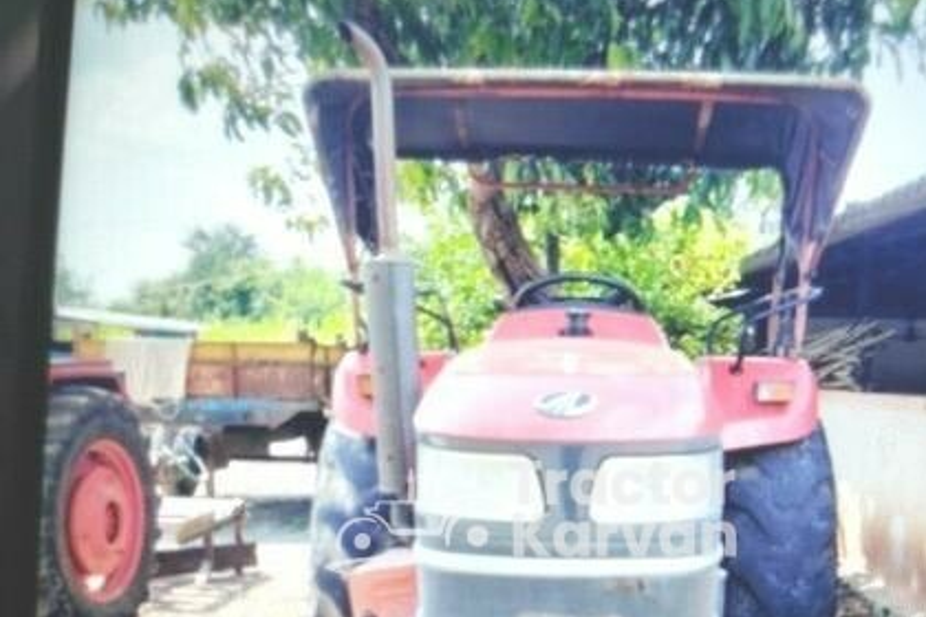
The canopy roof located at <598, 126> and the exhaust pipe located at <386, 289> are 1.3 m apart.
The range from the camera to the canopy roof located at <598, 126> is 4.1 m.
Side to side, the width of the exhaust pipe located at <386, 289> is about 0.1 m.
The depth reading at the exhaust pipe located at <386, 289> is 3.1 m.
